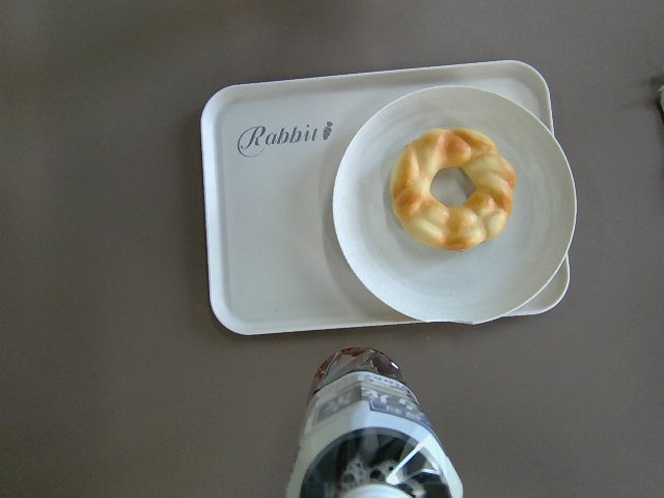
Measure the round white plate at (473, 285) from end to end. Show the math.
Real size: about 19.9 cm
Endpoints: (333, 204), (575, 204)
Size in the image = 575 - 333 = 242 px
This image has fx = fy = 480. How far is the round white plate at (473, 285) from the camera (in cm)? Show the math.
Distance from the camera = focal length * real size / size in the image = 480 * 19.9 / 242 = 39.5 cm
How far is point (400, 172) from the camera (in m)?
0.40
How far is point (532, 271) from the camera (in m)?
0.40
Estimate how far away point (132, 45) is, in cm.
44.8
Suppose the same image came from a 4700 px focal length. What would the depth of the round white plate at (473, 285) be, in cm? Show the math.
Distance from the camera = focal length * real size / size in the image = 4700 * 19.9 / 242 = 386.5 cm
